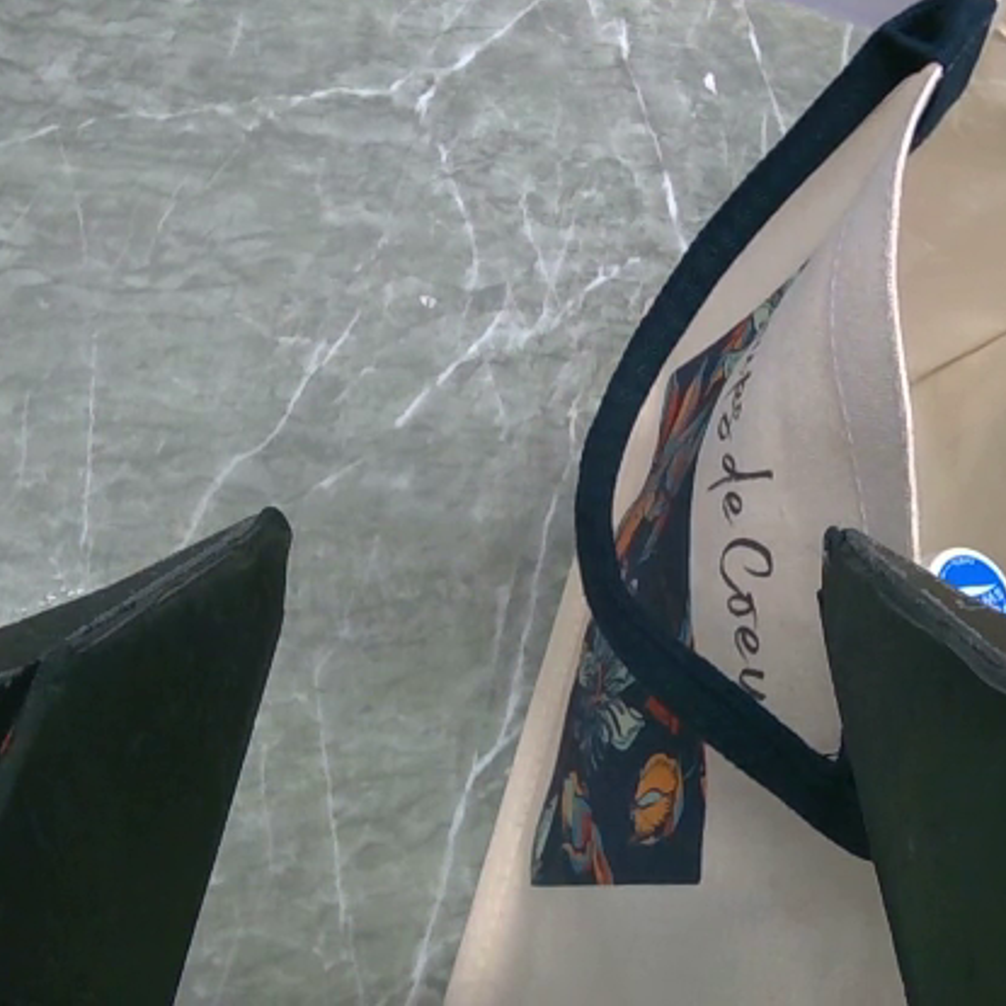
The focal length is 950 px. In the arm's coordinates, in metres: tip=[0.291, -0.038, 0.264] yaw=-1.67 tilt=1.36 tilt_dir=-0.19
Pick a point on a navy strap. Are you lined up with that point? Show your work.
Navy strap: at (944, 30)
Spot straight below the gripper: (317, 745)
Gap right in the image ≈ 0.100 m
Gap up in the image ≈ 0.151 m
Image right, in the arm's axes = (cos(yaw), sin(yaw)) = (cos(-1.67), sin(-1.67)) = (-0.099, -0.995)
Image up, in the arm's axes = (-sin(yaw), cos(yaw)) = (0.995, -0.099)
Move = gap right × image right + gap up × image up = 0.100 × (-0.099, -0.995) + 0.151 × (0.995, -0.099) = (0.140, -0.114) m
New position = tip + move = (0.291, -0.038) + (0.140, -0.114) = (0.431, -0.152) m
Length of the move = √(0.140² + (-0.114)²) = 0.181 m
Lined up (within 0.02 m)? 0.181 ≥ 0.02, so no
